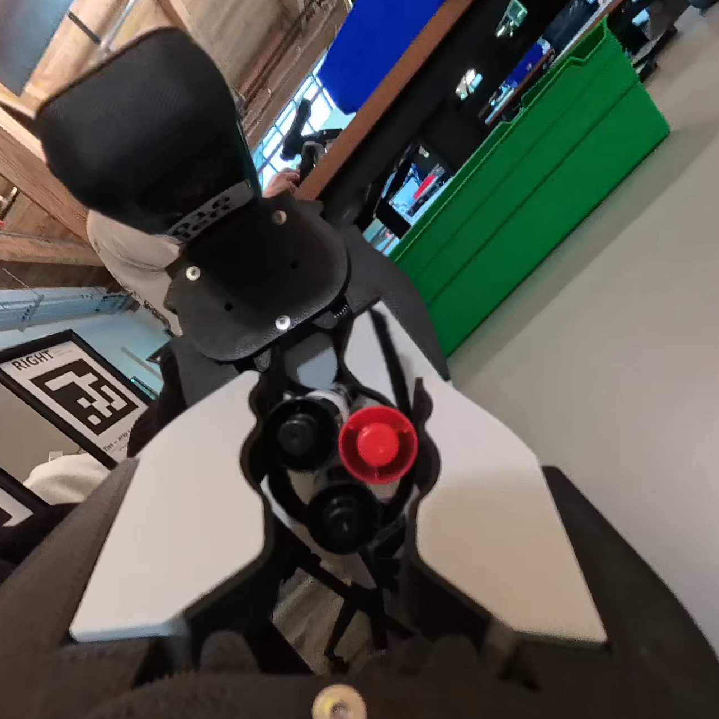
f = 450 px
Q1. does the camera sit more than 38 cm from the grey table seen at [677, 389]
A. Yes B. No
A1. B

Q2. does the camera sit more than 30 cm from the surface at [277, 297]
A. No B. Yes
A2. A

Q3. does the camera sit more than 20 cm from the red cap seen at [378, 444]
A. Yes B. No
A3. B

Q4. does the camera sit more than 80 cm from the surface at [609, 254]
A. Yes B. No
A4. B

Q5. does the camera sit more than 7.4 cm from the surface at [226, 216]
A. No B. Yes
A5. B

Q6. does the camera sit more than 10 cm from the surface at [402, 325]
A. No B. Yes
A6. B

